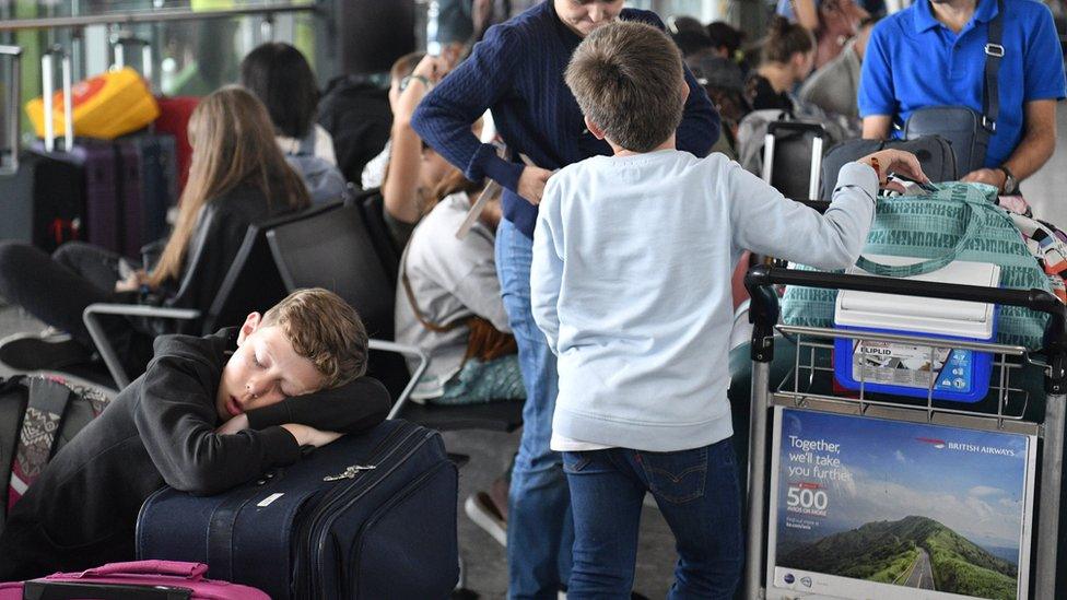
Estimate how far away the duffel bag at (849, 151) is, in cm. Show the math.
Edges: (820, 173), (954, 153)
True size ≈ 30.1 cm
Apparent size = √((954 − 820)² + (173 − 153)²) = 135 px
Focal length ≈ 1320 px
Depth = focal length × true size ÷ apparent size = 1320 × 30.1 ÷ 135 = 294.3 cm
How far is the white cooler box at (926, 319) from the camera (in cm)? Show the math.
Edges: (833, 323), (997, 323)
True size ≈ 28.8 cm
Apparent size = 997 − 833 = 164 px
Depth = focal length × true size ÷ apparent size = 1320 × 28.8 ÷ 164 = 231.8 cm
